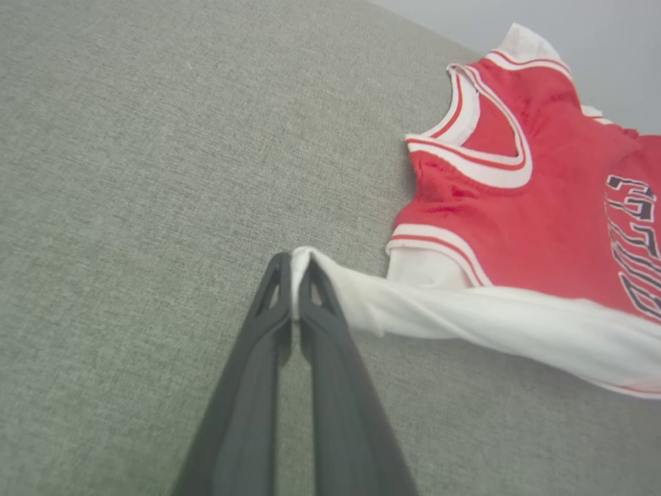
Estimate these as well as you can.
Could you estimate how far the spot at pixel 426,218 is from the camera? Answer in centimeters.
18.6 cm.
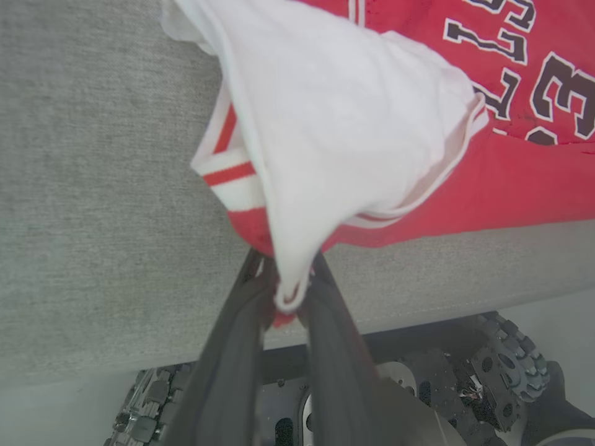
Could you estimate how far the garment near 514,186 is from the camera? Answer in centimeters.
18.5 cm.
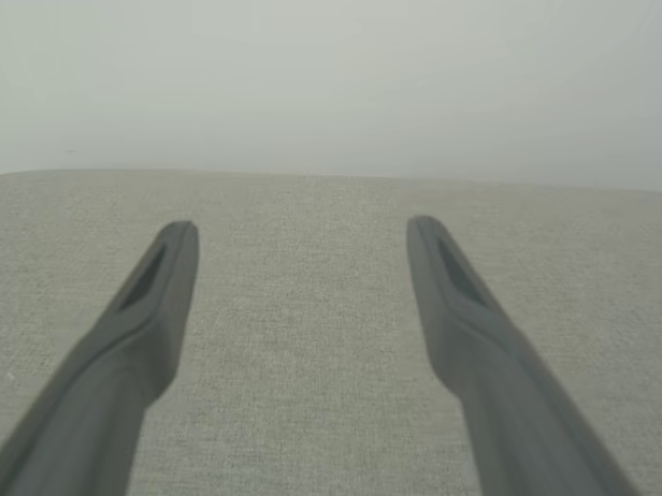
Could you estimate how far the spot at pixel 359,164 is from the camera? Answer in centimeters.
67.4 cm.
